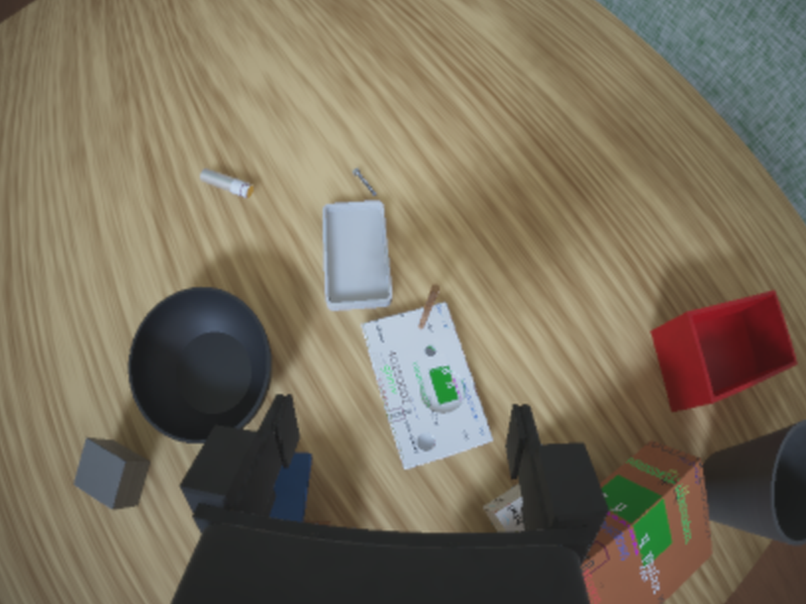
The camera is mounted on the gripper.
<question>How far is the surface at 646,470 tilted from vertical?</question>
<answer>23 degrees.</answer>
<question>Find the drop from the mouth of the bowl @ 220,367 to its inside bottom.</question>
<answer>3cm.</answer>
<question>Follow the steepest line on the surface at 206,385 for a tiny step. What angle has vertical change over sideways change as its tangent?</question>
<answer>0 degrees.</answer>
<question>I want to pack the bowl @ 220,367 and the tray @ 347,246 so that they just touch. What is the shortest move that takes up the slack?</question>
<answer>4cm.</answer>
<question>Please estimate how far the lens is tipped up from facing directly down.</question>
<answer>19 degrees.</answer>
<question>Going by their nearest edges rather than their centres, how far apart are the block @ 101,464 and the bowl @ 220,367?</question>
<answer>3cm.</answer>
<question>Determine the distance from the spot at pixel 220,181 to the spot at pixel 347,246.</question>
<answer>11cm.</answer>
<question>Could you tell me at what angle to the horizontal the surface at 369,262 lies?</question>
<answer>0 degrees.</answer>
